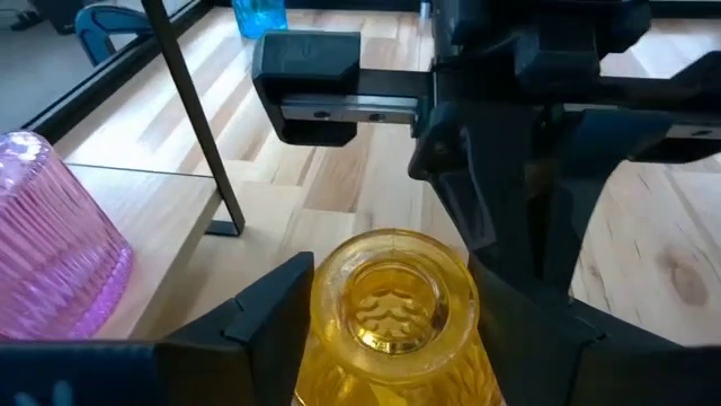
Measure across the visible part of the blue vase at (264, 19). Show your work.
True size ≈ 6.1 cm
Edge pixels: (237, 19), (286, 19)
Size in pixels = 286 - 237 = 49 px
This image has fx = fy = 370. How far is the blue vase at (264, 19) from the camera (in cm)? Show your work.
Depth = focal length * true size / size in pixels = 370 * 6.1 / 49 = 46.1 cm
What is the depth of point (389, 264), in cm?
10.4
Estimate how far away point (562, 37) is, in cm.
10.7
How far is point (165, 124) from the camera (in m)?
0.34
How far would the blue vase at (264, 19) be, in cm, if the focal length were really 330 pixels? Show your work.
Depth = focal length * true size / size in pixels = 330 * 6.1 / 49 = 41.1 cm
